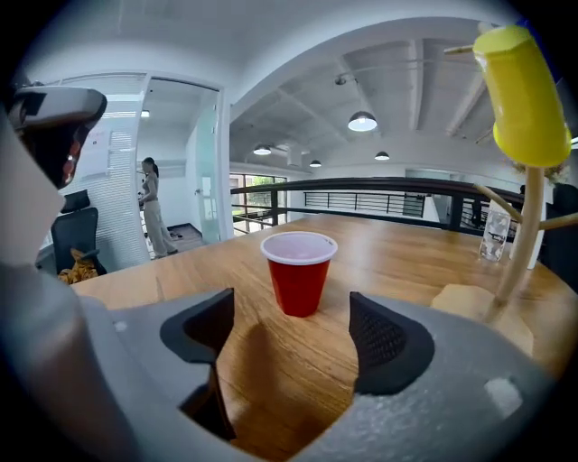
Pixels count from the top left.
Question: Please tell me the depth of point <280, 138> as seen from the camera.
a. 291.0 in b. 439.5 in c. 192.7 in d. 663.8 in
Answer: c.

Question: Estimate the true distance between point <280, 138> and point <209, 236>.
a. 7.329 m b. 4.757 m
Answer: b.

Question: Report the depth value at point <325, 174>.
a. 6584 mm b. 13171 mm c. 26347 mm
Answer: a.

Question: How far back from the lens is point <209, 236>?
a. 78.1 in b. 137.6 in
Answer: a.

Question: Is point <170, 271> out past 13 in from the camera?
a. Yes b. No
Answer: b.

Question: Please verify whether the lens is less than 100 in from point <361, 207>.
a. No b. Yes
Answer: a.

